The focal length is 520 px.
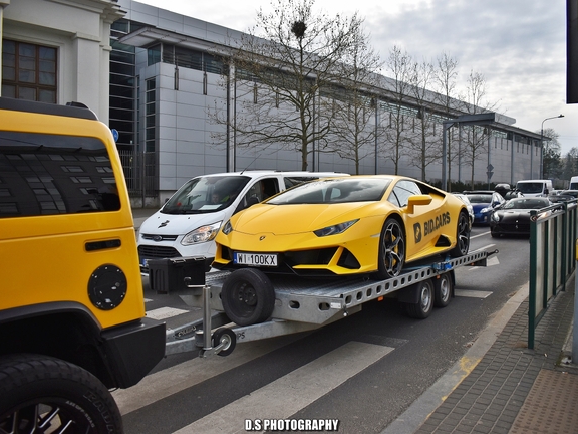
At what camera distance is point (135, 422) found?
3823 millimetres

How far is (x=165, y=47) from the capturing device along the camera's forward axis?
2877 cm

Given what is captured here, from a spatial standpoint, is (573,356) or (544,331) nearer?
(573,356)

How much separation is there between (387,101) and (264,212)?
35469mm

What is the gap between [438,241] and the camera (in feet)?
23.8

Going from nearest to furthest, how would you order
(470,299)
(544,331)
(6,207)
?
(6,207) < (544,331) < (470,299)

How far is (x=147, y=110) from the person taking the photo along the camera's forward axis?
2917cm

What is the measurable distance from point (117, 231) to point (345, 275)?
2584 mm

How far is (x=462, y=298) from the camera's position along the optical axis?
8047mm

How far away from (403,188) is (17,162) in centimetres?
499

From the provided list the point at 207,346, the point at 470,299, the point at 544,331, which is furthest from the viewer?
the point at 470,299

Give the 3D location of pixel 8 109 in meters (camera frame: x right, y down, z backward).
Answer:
(-1.43, -0.55, -2.68)

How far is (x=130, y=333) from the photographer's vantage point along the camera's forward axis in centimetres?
295

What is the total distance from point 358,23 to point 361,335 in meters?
20.6

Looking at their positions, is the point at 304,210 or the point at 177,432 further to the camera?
the point at 304,210

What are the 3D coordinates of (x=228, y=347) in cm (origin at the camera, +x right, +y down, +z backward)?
(-46, 98, -394)

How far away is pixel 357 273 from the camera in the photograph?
16.6ft

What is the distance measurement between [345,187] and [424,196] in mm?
950

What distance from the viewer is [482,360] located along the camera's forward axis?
202 inches

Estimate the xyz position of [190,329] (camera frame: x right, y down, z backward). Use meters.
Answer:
(-0.80, 0.91, -4.25)

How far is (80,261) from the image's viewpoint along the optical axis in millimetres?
2770

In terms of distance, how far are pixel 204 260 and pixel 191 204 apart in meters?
4.82
